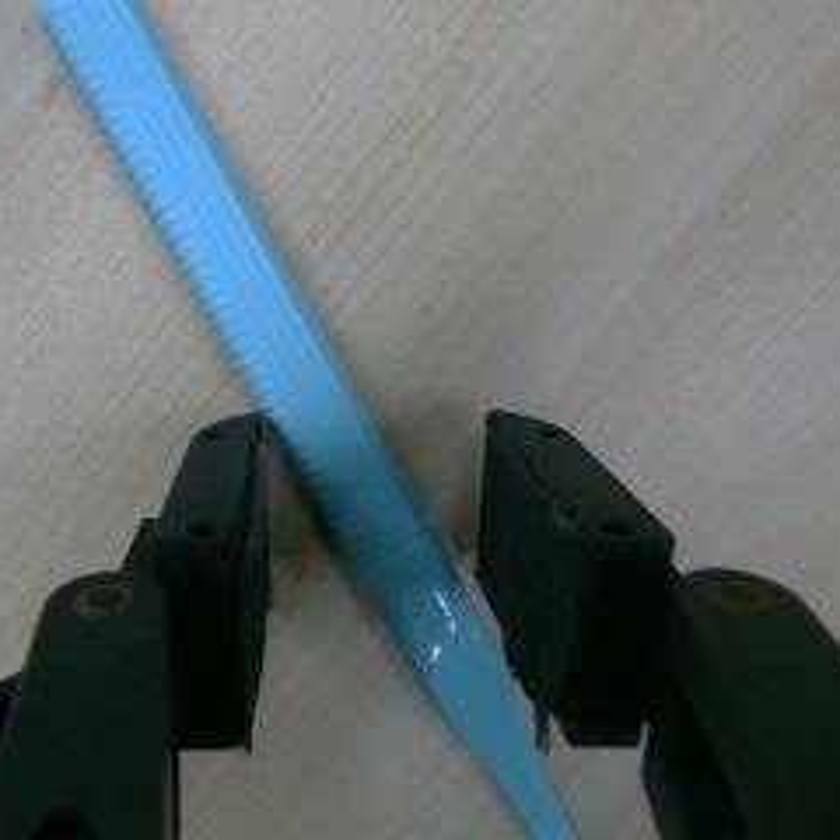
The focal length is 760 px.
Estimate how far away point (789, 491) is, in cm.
11.5
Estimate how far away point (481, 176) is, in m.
0.106
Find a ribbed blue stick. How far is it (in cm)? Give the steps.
Position in the image: (404, 551)
Edges: (281, 434), (355, 393)
Span in the image = sqrt((355 - 281)^2 + (434 - 393)^2) = 85 px
Real span ≈ 1.1 cm
Depth = focal length * real span / span in the image = 760 * 1.1 / 85 = 9.8 cm
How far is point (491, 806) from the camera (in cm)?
12.0
